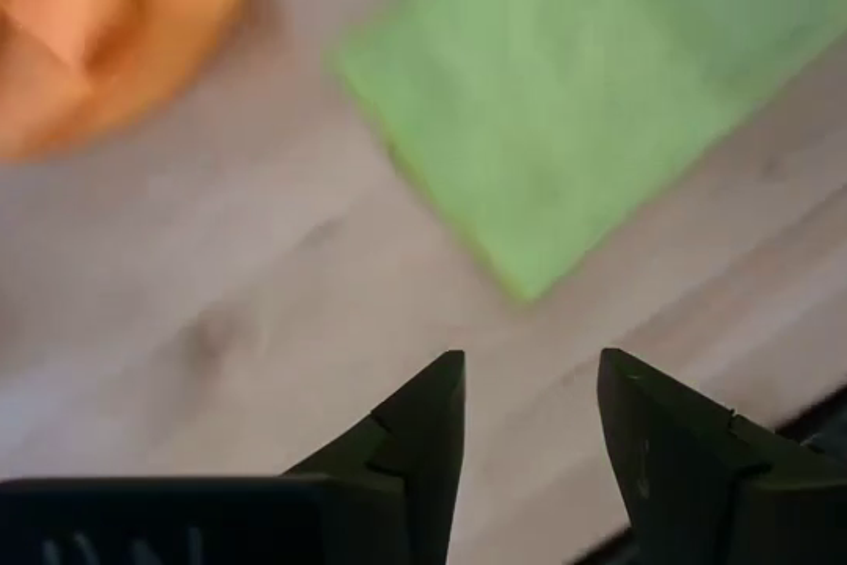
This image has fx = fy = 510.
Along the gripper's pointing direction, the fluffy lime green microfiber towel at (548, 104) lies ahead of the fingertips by eighteen centimetres.
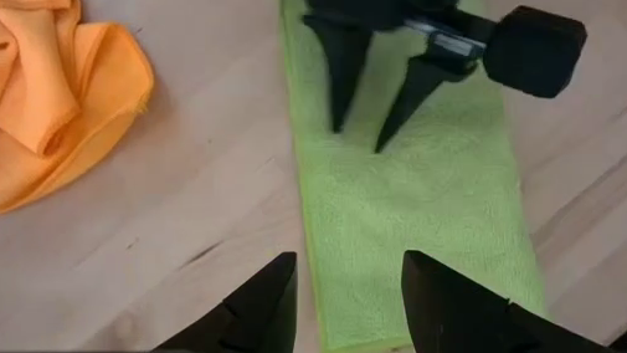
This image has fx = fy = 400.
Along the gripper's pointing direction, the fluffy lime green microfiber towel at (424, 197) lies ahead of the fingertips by eighteen centimetres.
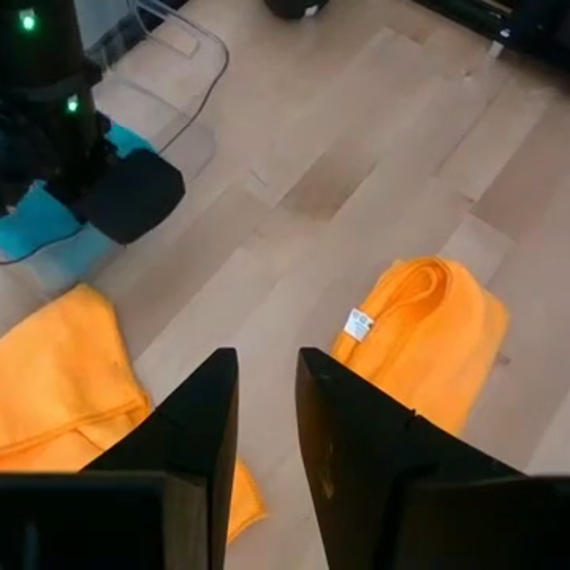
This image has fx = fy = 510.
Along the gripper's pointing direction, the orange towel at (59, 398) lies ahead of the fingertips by twenty-three centimetres.
